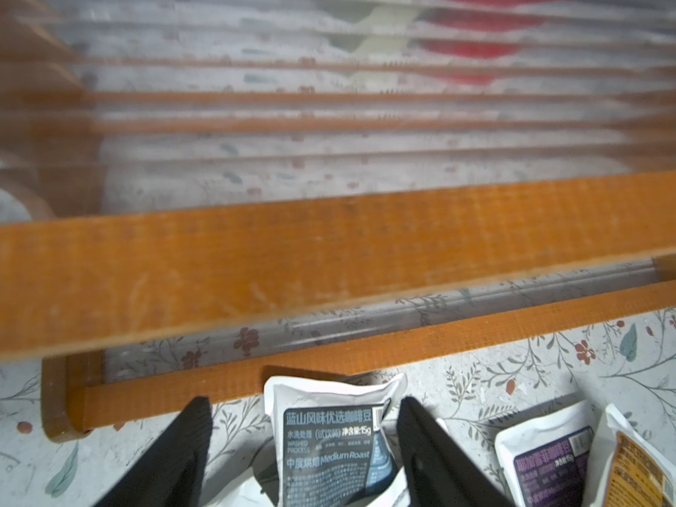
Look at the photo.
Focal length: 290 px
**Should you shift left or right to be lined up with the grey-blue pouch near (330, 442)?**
Right

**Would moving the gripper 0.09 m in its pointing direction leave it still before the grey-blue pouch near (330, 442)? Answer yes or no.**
No

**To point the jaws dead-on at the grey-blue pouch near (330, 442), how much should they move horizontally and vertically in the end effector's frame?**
0.017 m right, 0.089 m down

